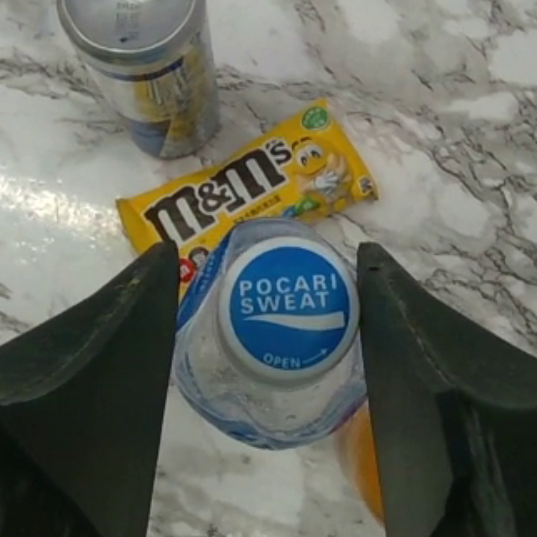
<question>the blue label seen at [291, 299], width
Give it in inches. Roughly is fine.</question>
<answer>1</answer>
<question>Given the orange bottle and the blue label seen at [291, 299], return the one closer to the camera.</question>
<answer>blue label</answer>
